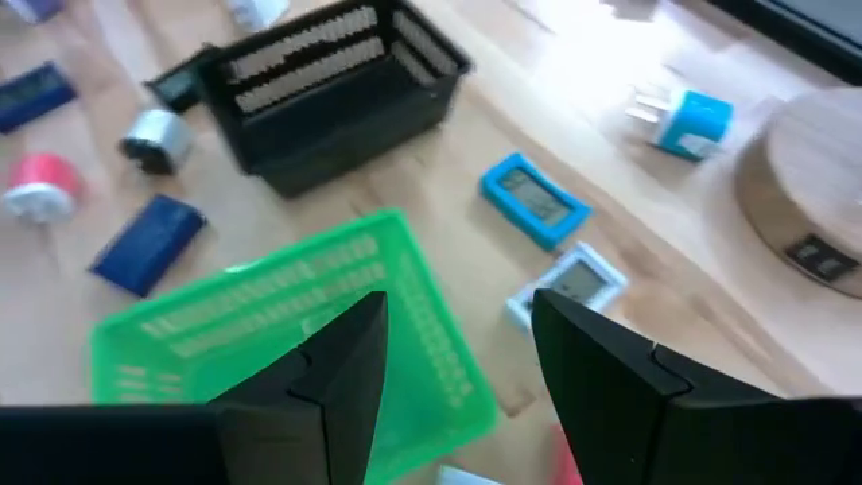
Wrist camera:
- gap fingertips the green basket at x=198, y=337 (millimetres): 176
